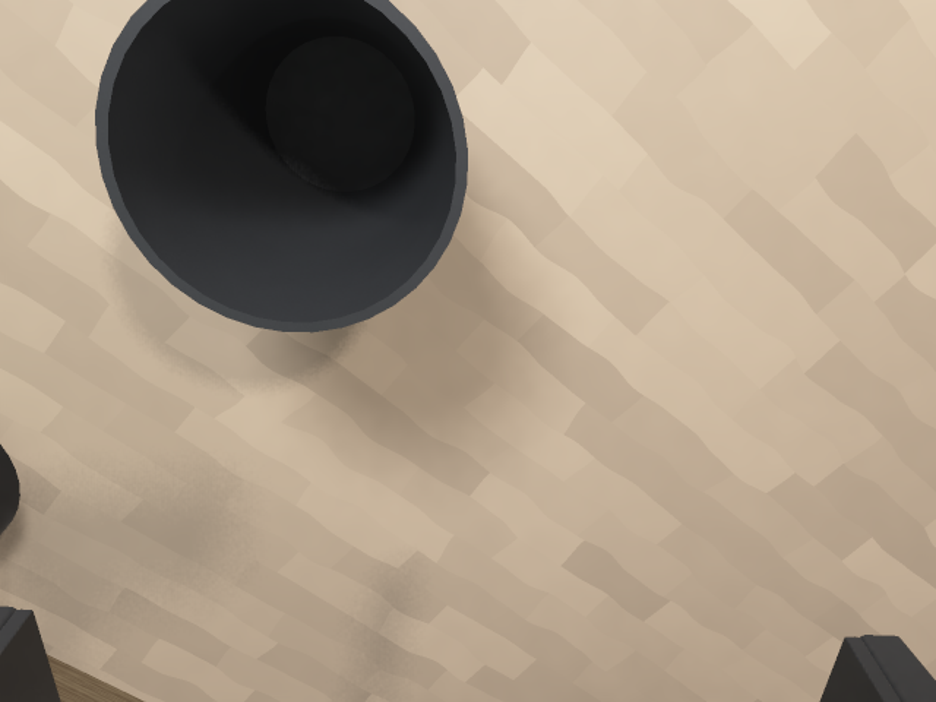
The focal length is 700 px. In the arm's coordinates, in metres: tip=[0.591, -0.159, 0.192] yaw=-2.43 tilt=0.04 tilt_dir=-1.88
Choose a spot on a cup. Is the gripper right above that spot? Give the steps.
Cup: at (282, 155)
Going straight down, the gripper lands at: (438, 232)
Gap right in the image ≈ -0.062 m
Gap up in the image ≈ 0.030 m
Image right, in the arm's axes = (cos(yaw), sin(yaw)) = (cos(-2.43), sin(-2.43)) = (-0.757, -0.653)
Image up, in the arm's axes = (-sin(yaw), cos(yaw)) = (0.653, -0.757)
Move = gap right · image right + gap up · image up = -0.062 · (-0.757, -0.653) + 0.030 · (0.653, -0.757) = (0.067, 0.018) m
Goal = tip + move = (0.591, -0.159) + (0.067, 0.018) = (0.658, -0.141) m
Distance to move = √(0.067² + 0.018²) = 0.069 m
Lined up (within 0.02 m)? 0.069 ≥ 0.02, so no
